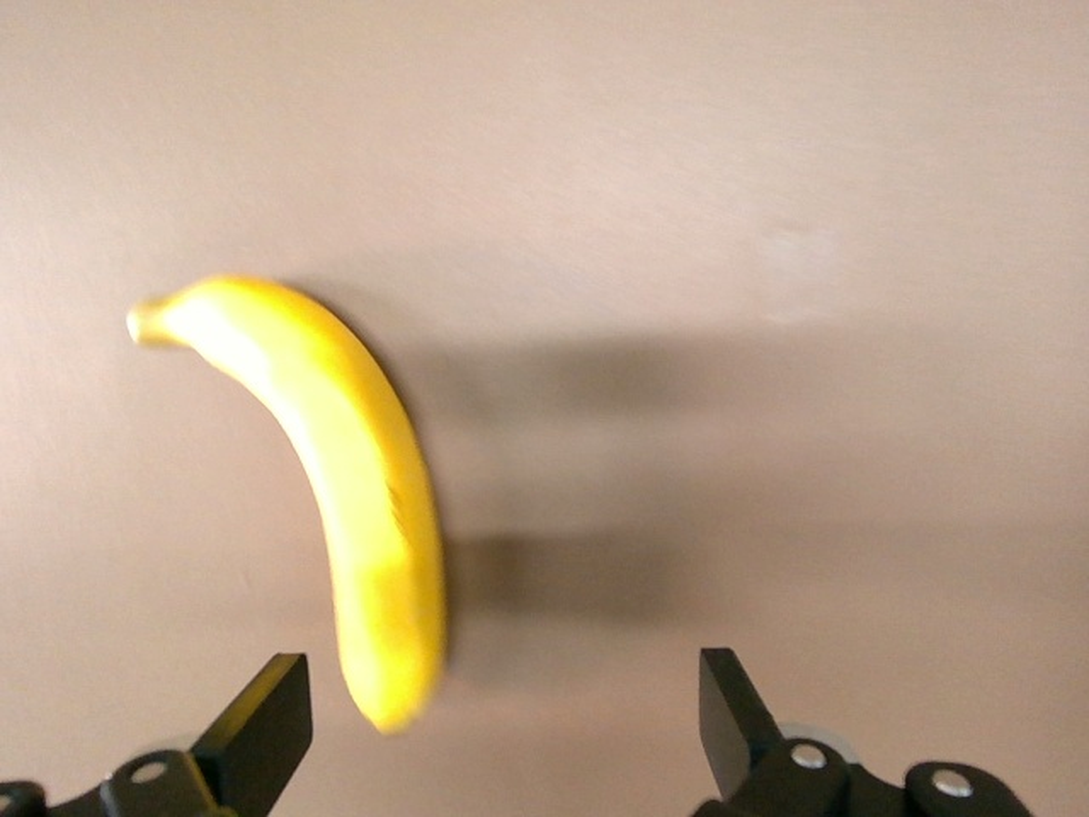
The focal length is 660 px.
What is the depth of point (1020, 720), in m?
0.25
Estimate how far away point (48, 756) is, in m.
0.32
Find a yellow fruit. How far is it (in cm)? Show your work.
Position in the image: (262, 332)
Endpoints: (211, 278), (443, 658)
Apparent size = sqrt((443 - 211)^2 + (658 - 278)^2) = 445 px
Real size ≈ 17.0 cm
Depth = focal length * real size / apparent size = 660 * 17.0 / 445 = 25.2 cm
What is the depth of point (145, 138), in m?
0.25
